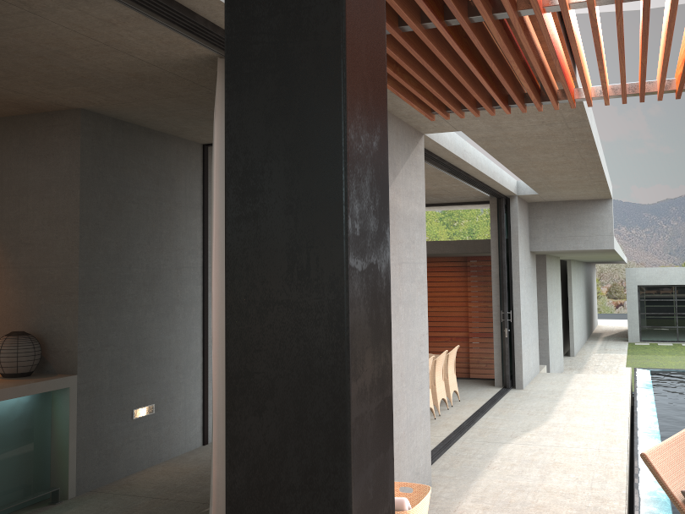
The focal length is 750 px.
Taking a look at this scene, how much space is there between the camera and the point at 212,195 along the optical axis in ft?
14.4

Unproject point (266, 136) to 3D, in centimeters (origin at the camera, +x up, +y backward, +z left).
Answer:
(11, -68, 7)

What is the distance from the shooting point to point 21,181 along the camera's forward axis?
598 cm

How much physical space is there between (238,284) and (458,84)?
14.0 feet

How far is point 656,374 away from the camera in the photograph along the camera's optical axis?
46.8 feet

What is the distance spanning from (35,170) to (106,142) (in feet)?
1.92

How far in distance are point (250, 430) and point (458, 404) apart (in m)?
10.8

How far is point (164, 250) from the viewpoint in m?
6.80

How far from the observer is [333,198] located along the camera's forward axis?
2.16ft

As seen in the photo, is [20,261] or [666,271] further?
[666,271]

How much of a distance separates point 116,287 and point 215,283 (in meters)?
2.08

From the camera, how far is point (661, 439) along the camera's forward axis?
876cm

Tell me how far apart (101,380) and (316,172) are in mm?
5747

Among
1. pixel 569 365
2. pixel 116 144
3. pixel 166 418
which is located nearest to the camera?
pixel 116 144

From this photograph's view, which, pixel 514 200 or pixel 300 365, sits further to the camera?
pixel 514 200

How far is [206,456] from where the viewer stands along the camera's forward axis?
6924mm

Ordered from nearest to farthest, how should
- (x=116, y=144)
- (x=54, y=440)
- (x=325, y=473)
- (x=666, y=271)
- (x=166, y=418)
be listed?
(x=325, y=473) < (x=54, y=440) < (x=116, y=144) < (x=166, y=418) < (x=666, y=271)

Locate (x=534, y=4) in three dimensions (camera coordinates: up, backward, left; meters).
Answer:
(1.07, -3.12, -0.82)

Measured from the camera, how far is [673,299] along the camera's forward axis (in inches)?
1086

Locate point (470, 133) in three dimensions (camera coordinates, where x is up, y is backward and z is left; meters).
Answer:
(1.17, -7.06, -1.22)

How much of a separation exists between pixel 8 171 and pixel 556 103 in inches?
169

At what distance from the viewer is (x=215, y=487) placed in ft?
14.4

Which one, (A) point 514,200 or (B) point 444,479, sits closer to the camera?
(B) point 444,479
